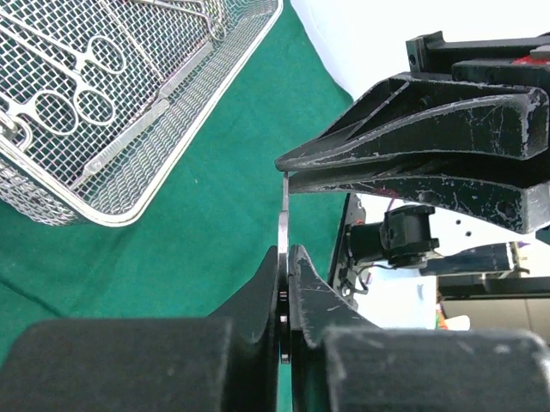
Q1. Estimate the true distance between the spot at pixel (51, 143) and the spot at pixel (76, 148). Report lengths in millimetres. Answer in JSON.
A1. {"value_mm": 16}

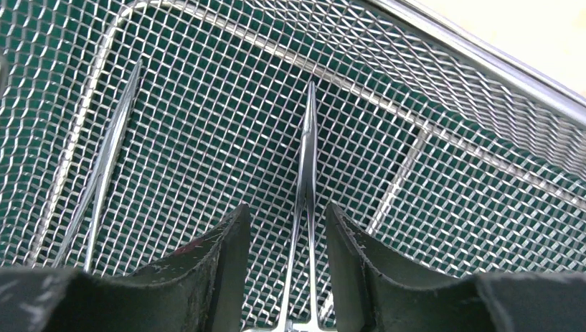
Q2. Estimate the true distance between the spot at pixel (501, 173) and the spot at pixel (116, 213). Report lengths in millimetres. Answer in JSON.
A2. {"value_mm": 197}

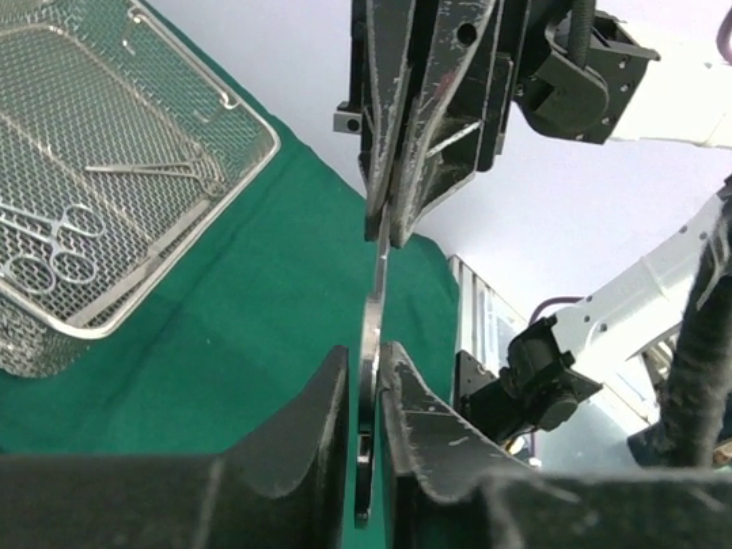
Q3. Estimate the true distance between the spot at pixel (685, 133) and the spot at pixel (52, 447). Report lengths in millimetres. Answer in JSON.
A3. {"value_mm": 431}

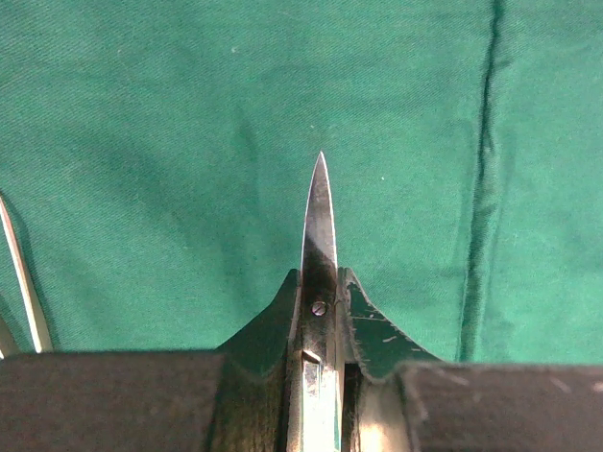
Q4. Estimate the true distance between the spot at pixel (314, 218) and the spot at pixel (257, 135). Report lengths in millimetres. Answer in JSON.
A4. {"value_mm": 34}

